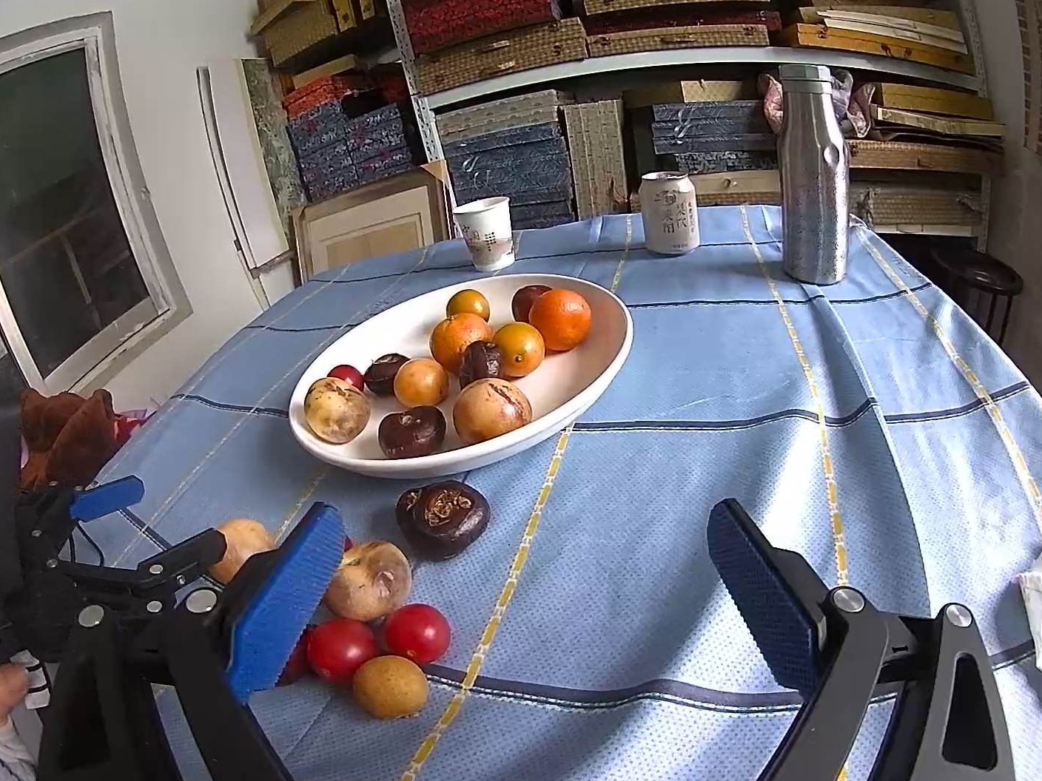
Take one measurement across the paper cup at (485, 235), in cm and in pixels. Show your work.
Physical span: about 5.9 cm
Edges: (465, 241), (511, 228)
Apparent span = sqrt((511 - 465)^2 + (241 - 228)^2) = 48 px
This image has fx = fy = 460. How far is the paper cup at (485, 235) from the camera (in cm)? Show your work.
Distance from the camera = focal length * physical span / apparent span = 460 * 5.9 / 48 = 56.5 cm
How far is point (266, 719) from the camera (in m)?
0.137
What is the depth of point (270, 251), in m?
1.464
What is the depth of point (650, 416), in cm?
27.2
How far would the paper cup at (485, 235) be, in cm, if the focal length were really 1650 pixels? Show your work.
Distance from the camera = focal length * physical span / apparent span = 1650 * 5.9 / 48 = 202.8 cm
